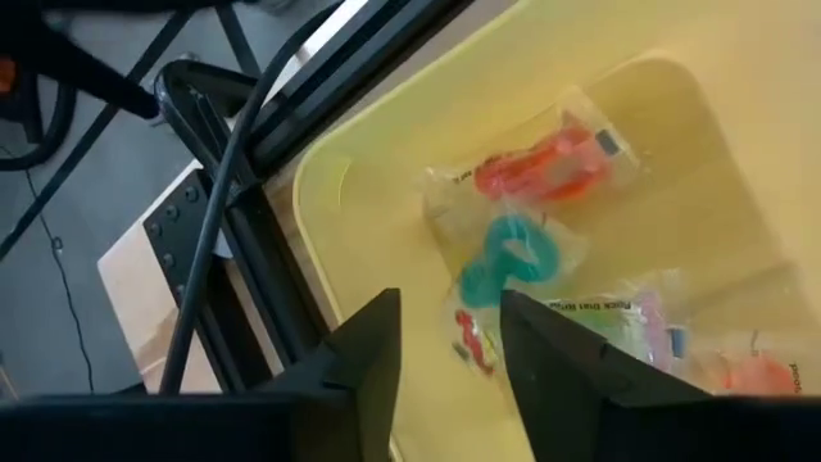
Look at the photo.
What planar move lines the claw up with the yellow bin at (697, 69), no forward motion, in mm? No need to be exact.
=> right: 79; up: 60
Ignoring left-right and up-down, how far ahead of the fingers along the tool axis is the yellow bin, in mm? No need to be exact. Digits only.
=> 44
